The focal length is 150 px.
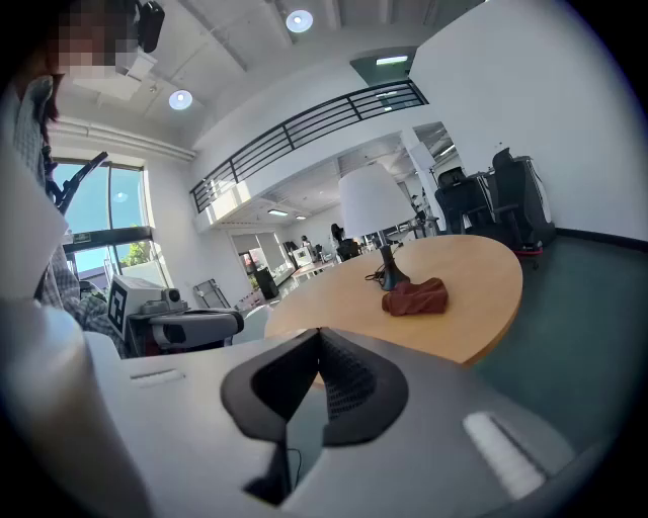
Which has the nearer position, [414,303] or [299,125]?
[414,303]

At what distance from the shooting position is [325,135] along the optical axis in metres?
2.399

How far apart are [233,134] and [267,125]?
0.939 meters

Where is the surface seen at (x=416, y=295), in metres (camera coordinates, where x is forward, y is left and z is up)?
(0.293, -0.205, -0.087)

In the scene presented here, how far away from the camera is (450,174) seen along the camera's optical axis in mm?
1194

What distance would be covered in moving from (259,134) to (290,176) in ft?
4.545

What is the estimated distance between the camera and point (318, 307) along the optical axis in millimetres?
531

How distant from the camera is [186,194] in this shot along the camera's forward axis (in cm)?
303.2

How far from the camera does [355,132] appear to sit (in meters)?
2.245

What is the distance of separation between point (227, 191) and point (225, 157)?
3.098ft

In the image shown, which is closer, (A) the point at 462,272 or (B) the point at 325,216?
(A) the point at 462,272

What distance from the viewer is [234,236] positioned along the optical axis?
4436 mm

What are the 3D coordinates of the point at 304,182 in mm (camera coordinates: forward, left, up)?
(3458, 423, 1763)

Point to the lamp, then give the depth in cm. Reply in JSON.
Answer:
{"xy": [372, 201], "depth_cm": 33.7}

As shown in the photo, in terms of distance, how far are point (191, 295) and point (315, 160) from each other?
3.677m

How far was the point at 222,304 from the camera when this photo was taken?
3208 millimetres

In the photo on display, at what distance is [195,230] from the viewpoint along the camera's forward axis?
314.2 centimetres

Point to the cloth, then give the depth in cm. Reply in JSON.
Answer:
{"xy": [415, 296], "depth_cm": 29.2}

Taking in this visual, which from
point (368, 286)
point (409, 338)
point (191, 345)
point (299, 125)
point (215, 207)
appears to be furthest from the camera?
point (215, 207)
